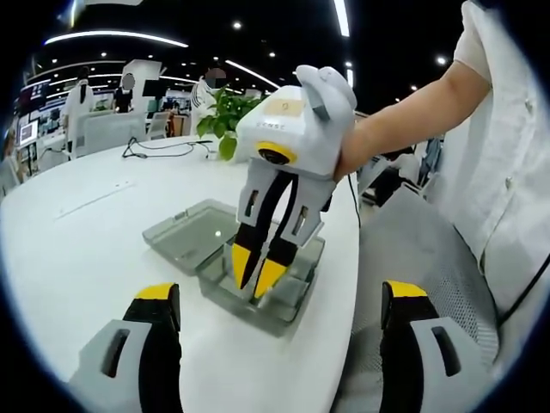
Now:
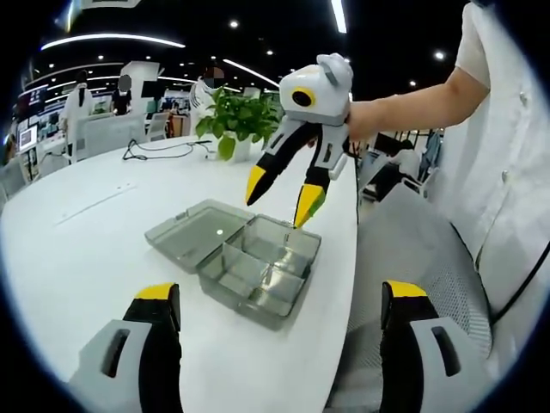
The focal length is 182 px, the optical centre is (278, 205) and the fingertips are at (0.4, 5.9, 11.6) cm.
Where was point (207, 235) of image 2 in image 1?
[206, 236]
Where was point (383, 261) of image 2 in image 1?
[385, 264]
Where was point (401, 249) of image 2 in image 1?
[404, 252]
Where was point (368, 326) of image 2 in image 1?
[370, 330]
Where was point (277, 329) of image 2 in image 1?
[280, 335]
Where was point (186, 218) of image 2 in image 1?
[186, 218]
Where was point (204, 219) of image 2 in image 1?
[204, 220]
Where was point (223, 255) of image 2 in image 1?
[223, 256]
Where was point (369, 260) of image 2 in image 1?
[371, 263]
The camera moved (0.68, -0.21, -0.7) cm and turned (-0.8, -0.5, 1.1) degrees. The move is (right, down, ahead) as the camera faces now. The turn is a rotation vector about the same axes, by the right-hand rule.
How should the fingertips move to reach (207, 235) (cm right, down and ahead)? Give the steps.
In image 1: (206, 236)
Lens distortion: small
Corrected for the turn = (206, 236) rotated by (0.8, 0.5, -1.1) degrees = (209, 235)
Disparity in x = 209 - 207 = 2 px, too small to triangulate
Estimated depth ≈ 26.6 cm
Right of the camera ≈ -11.2 cm
Down from the camera ≈ 4.7 cm
Offset = (right, down, depth) - fingertips = (-11.2, 4.7, 26.6) - (0.4, 5.9, 11.6) = (-11.6, -1.2, 15.0) cm
Between the fingers? no
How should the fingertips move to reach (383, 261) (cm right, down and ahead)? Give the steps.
In image 1: (385, 264)
Lens distortion: too large to triangulate
Estimated depth ≈ 26.7 cm
Right of the camera ≈ 18.3 cm
Down from the camera ≈ 9.8 cm
Offset = (right, down, depth) - fingertips = (18.3, 9.8, 26.7) - (0.4, 5.9, 11.6) = (17.9, 3.9, 15.1) cm
Between the fingers? no
